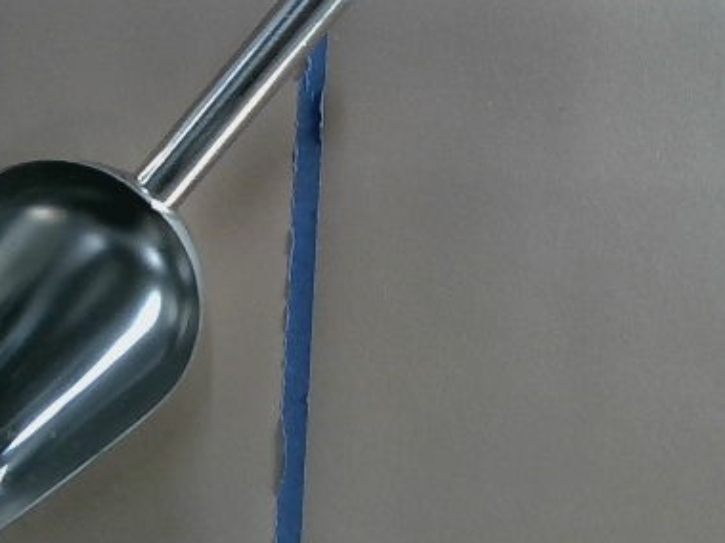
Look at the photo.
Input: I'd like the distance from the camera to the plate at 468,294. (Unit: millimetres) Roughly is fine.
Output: Plate not found
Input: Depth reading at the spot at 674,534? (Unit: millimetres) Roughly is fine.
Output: 364 millimeters
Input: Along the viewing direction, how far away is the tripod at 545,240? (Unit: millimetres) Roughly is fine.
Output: Not in this picture
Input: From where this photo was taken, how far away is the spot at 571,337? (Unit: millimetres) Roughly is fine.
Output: 356 millimeters
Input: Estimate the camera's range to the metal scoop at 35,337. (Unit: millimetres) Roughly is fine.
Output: 304 millimeters
